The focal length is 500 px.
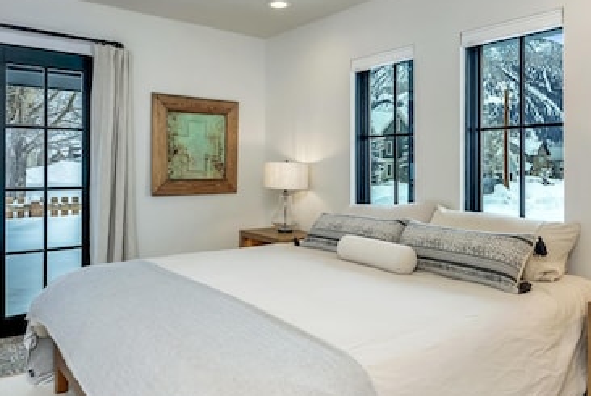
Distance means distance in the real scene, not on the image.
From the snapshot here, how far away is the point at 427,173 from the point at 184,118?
2.19 metres

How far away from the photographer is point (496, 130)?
308 centimetres

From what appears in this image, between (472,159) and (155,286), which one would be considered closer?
(155,286)

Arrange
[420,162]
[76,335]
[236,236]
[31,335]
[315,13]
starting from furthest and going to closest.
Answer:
1. [236,236]
2. [315,13]
3. [420,162]
4. [31,335]
5. [76,335]

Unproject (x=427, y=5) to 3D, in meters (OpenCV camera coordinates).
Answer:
(0.90, -1.31, 3.30)

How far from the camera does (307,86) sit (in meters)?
4.34

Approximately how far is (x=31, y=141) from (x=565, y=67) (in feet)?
11.8

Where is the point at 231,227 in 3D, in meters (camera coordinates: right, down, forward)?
(-0.61, 0.27, 4.75)

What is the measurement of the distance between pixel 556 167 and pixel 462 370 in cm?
159

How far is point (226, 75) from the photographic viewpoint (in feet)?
15.2

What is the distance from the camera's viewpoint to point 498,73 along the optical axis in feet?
10.0

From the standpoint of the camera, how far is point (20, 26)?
352 centimetres

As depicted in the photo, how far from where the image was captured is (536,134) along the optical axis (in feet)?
9.47

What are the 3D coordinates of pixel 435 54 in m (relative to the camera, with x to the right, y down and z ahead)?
(0.94, -0.97, 3.27)

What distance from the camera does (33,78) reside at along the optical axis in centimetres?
366

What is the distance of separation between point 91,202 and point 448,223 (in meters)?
2.66

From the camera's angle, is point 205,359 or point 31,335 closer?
point 205,359

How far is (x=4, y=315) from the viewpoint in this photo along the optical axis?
365cm

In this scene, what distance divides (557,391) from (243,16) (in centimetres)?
345

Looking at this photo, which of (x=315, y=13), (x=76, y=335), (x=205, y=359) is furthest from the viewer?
(x=315, y=13)

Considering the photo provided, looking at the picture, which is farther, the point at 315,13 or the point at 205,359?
the point at 315,13

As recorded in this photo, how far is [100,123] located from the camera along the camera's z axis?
379cm

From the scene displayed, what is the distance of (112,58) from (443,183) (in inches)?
105
